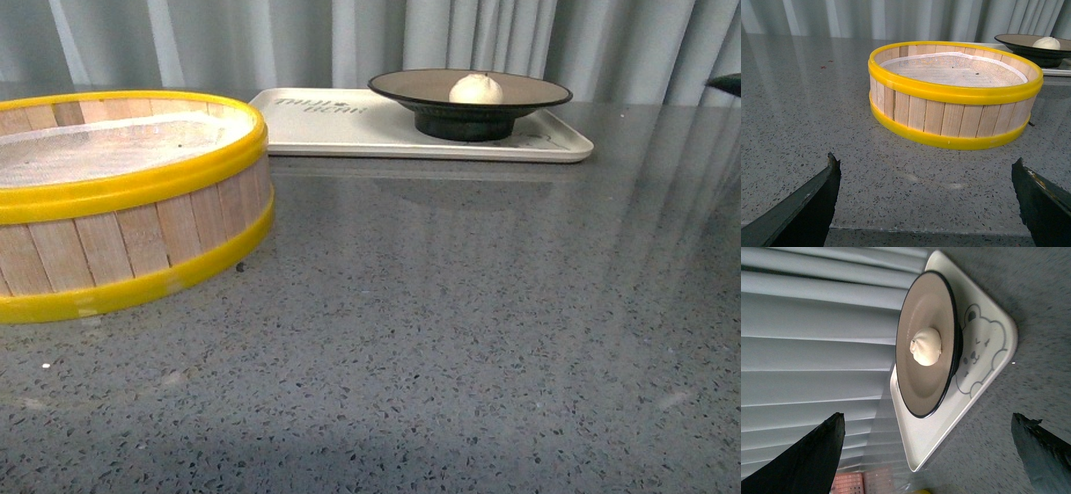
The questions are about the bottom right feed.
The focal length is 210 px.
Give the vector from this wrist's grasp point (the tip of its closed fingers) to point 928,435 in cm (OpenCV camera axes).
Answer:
(3.3, 9.7, 28.9)

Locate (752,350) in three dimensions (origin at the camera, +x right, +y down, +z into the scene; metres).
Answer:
(-0.382, -0.055, 0.505)

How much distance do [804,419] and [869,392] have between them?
0.258 meters

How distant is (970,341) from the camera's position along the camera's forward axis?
0.272 metres

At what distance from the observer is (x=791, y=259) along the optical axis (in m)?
0.382

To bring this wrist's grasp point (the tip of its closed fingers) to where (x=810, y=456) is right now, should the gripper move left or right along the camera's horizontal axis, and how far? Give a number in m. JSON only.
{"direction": "left", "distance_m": 0.041}

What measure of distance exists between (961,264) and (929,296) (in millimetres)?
63

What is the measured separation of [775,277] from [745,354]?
8.97 inches

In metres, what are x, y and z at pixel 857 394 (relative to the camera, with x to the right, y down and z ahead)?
(-0.175, 0.077, 0.735)

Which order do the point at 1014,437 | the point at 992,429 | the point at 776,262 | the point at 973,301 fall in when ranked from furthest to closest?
the point at 776,262 > the point at 973,301 > the point at 992,429 > the point at 1014,437

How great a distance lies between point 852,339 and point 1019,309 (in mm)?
427

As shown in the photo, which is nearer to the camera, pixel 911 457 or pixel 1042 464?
pixel 1042 464

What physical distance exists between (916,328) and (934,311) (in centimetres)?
5.8

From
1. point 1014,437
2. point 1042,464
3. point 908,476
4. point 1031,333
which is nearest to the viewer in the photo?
point 1042,464

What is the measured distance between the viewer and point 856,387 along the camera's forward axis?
724mm

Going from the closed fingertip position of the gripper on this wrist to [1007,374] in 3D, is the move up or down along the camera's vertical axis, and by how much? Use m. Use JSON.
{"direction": "up", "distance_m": 0.022}

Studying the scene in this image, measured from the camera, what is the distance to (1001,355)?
8.59 inches

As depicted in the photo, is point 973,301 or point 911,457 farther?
point 911,457

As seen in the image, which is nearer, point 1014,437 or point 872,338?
point 1014,437

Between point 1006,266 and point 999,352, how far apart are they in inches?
3.73

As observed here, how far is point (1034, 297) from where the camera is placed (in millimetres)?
190

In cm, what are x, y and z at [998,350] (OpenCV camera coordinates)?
(10.1, -2.4, 22.3)

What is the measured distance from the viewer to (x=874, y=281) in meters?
0.445

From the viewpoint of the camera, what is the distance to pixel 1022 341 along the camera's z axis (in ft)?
0.660

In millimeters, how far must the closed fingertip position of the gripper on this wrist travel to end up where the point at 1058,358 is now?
142

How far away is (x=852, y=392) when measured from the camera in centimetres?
72.5

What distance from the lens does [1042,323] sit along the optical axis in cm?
18.2
